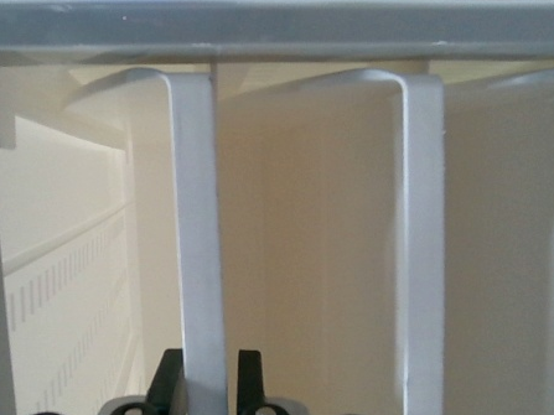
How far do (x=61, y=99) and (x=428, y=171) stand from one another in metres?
0.126

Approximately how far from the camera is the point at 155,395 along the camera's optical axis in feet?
0.416

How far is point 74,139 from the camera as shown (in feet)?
0.806

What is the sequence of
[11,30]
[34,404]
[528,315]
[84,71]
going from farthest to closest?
1. [528,315]
2. [34,404]
3. [84,71]
4. [11,30]

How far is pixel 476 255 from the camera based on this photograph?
20.9 cm

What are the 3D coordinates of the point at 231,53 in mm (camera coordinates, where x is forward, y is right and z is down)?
(124, -12, -40)

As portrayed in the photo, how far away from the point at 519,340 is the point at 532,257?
0.114 ft

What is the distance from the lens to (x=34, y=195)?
0.593 feet

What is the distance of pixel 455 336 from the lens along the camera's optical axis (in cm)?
21.3

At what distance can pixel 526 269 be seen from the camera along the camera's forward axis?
20.0 centimetres

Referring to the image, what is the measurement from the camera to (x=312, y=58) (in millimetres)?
132

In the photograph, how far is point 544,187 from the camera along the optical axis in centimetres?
19.0

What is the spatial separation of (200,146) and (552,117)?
13.1 centimetres

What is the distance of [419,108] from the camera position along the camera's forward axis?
0.142 m

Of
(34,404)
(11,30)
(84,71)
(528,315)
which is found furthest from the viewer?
(528,315)

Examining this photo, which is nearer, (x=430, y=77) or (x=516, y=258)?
(x=430, y=77)

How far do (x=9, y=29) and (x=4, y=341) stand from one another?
0.088 metres

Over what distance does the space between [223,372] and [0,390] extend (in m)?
0.065

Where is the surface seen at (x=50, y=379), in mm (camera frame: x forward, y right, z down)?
(190, -94, 71)

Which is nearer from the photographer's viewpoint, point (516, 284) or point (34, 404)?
point (34, 404)

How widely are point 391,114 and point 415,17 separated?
38 mm

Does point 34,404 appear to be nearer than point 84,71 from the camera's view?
No

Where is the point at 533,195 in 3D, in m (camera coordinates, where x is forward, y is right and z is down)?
(0.194, 0.099, -0.005)
